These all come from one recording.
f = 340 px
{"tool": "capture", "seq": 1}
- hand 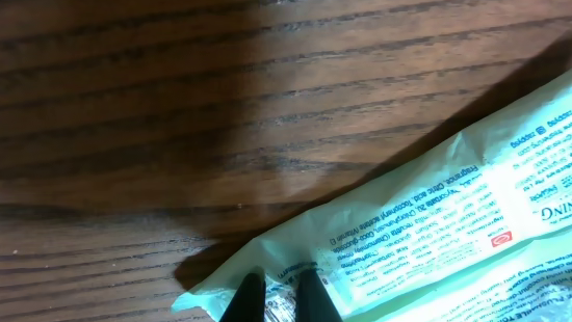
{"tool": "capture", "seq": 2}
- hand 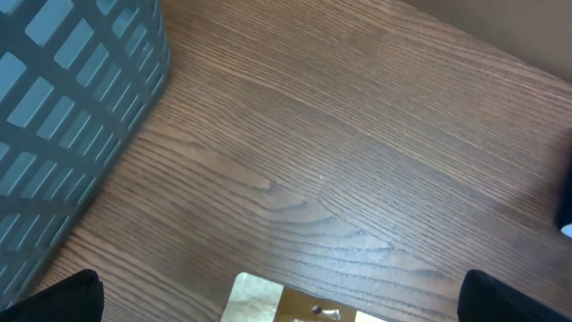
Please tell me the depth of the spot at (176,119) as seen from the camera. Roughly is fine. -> approximately 0.34 meters
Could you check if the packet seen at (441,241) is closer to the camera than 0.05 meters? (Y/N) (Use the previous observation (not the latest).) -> N
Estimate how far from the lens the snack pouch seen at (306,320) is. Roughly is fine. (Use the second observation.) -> approximately 0.29 meters
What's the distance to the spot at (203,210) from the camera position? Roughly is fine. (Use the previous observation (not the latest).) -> approximately 0.09 meters
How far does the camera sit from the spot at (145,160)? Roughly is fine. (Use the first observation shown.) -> approximately 0.08 meters
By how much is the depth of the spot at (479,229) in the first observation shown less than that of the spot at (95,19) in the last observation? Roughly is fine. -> 0.10 meters
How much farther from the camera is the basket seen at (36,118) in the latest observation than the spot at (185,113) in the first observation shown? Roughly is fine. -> 0.10 meters
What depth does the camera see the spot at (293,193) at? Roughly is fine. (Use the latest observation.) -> approximately 0.33 meters
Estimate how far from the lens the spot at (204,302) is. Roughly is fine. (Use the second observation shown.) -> approximately 0.30 meters
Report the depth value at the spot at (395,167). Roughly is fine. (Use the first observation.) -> approximately 0.10 meters
